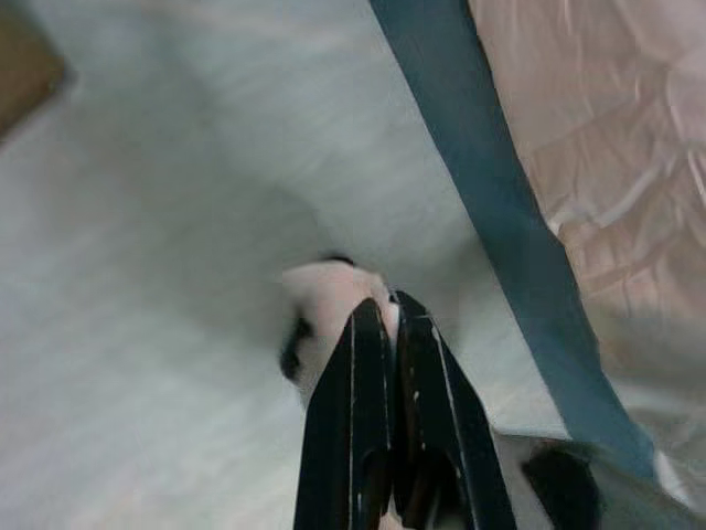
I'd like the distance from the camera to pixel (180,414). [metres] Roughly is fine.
0.59 metres.
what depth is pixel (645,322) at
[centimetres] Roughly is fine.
37 centimetres.
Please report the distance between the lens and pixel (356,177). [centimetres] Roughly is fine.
62 centimetres.
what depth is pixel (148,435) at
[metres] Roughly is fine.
0.58 metres.
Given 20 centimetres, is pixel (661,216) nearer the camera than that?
No.
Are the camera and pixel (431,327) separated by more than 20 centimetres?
No.
